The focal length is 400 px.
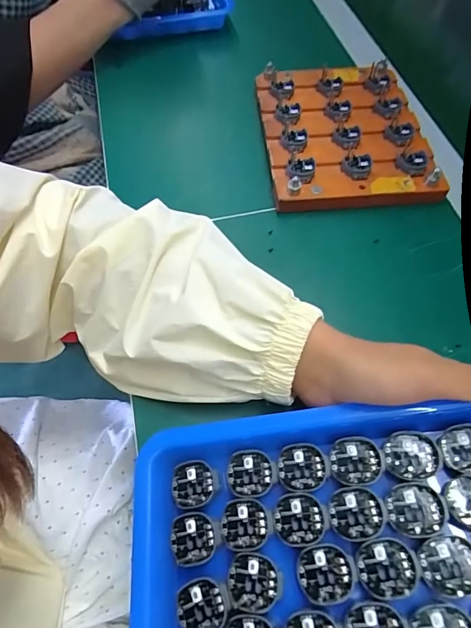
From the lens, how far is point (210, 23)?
0.49 m

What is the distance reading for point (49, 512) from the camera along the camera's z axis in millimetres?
337

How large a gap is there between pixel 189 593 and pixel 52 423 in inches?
10.43

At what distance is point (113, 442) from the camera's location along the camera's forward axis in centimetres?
38.7

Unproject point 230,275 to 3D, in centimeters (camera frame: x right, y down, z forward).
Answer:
(-0.3, -2.4, 24.3)

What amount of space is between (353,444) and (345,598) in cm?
7.3

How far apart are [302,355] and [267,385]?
1.13 inches

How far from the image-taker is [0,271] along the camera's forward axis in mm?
242

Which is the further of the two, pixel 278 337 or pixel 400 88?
pixel 400 88

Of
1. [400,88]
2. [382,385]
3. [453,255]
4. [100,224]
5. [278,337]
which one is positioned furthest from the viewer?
[400,88]

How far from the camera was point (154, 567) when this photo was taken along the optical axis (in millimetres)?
217

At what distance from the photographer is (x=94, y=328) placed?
27.0cm

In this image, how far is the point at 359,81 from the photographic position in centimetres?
42.4

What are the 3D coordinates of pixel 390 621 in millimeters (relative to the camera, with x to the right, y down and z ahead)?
(73, 145, 187)

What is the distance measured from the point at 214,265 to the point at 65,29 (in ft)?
1.19

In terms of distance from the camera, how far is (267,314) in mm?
235

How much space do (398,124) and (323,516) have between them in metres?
0.35

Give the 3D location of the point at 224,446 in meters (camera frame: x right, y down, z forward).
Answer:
(-0.006, 0.077, 0.232)

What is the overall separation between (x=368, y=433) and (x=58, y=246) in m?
0.22

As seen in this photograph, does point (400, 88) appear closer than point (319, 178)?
No

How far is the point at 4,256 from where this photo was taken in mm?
242

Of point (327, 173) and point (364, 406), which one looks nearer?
point (364, 406)

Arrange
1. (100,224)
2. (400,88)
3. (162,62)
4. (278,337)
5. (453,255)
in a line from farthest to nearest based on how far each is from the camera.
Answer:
(162,62), (400,88), (453,255), (100,224), (278,337)
